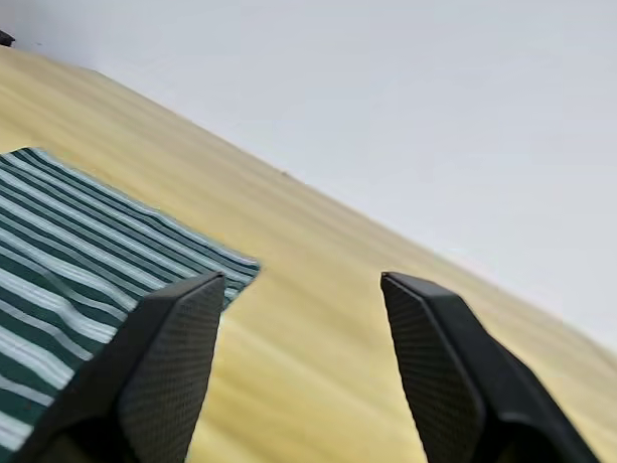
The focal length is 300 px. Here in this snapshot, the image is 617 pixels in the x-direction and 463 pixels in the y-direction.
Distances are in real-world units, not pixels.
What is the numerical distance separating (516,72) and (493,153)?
13.8 cm

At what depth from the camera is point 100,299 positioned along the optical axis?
21.2 centimetres

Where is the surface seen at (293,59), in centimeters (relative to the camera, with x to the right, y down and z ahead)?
(-3.2, -35.6, 66.2)

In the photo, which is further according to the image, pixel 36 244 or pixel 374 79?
pixel 374 79

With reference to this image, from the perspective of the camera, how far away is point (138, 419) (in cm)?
5.4

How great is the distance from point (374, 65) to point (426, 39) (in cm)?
9.6

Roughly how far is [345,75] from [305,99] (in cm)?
9.5

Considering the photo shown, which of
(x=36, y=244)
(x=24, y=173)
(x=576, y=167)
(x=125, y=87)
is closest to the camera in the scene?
(x=36, y=244)

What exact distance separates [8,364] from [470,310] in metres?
0.214

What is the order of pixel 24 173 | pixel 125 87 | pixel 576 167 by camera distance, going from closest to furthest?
pixel 24 173
pixel 576 167
pixel 125 87

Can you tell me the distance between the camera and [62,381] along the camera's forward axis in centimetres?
15.4

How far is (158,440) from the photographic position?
59 millimetres

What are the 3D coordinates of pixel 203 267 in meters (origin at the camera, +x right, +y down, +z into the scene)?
(-0.105, 0.036, 0.303)

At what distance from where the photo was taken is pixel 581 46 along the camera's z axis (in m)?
0.525

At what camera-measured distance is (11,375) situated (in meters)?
0.146

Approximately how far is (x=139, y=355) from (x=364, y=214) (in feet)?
2.237

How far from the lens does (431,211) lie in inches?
26.44

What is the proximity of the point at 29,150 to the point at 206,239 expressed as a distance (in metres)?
0.229

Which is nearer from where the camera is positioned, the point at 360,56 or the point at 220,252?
the point at 220,252

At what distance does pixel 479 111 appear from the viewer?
593 mm

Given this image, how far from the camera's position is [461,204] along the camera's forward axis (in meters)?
0.650

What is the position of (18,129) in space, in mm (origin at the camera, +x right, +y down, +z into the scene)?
(-365, -129, 386)
